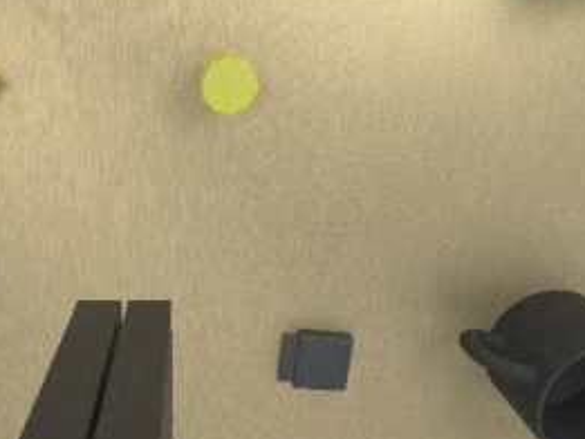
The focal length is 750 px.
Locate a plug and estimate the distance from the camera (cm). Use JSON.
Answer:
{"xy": [314, 359], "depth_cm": 48.3}

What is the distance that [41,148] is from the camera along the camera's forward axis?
436 millimetres

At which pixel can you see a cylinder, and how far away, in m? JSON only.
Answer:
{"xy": [227, 83], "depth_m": 0.394}

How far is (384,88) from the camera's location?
1.494 feet

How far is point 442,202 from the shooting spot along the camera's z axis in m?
0.479

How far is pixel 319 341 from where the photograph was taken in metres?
0.480
